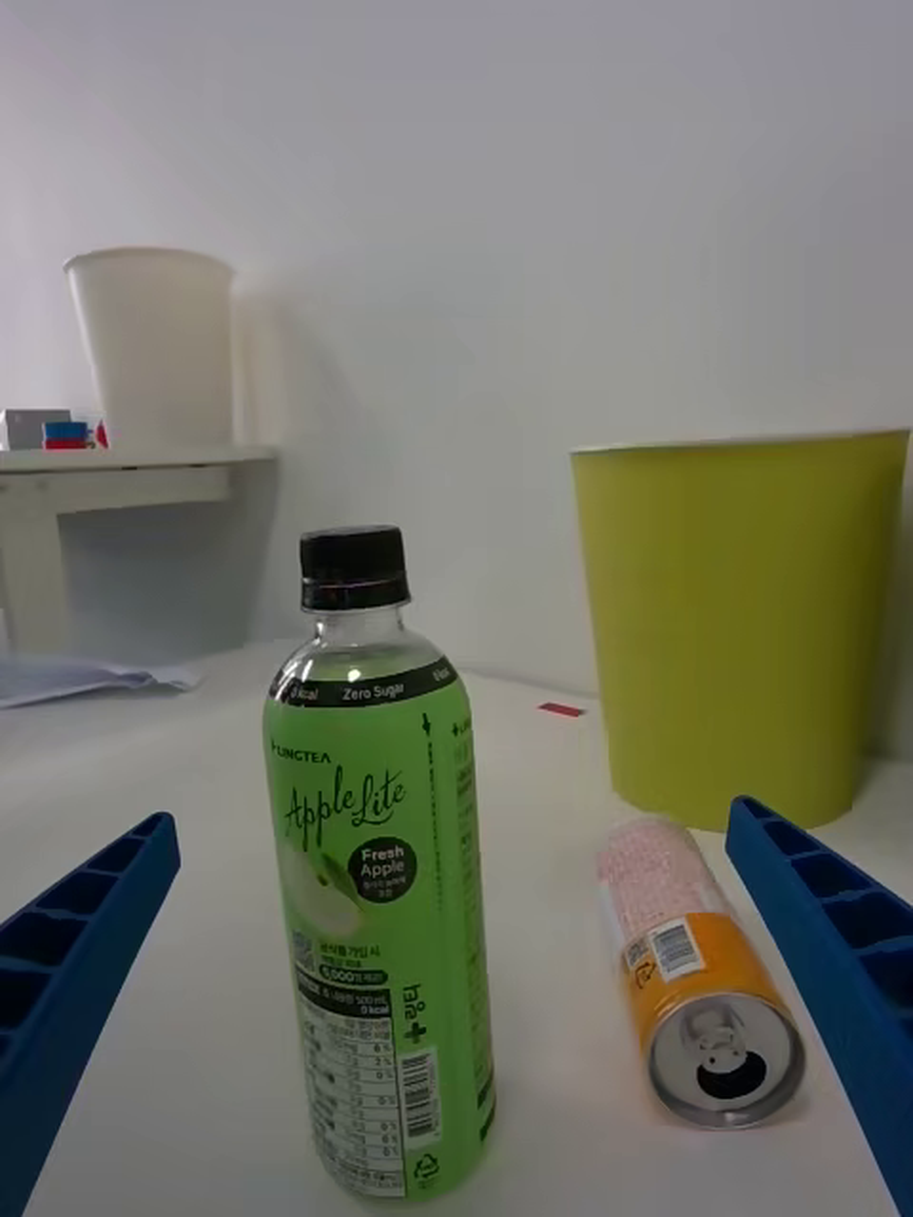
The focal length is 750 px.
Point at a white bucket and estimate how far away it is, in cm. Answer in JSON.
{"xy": [156, 345], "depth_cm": 90.1}
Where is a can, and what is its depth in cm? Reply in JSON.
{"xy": [712, 1033], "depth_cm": 24.4}
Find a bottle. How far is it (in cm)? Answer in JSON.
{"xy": [369, 753], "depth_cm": 19.9}
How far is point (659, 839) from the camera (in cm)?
33.9
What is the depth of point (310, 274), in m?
0.885
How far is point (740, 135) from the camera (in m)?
0.509
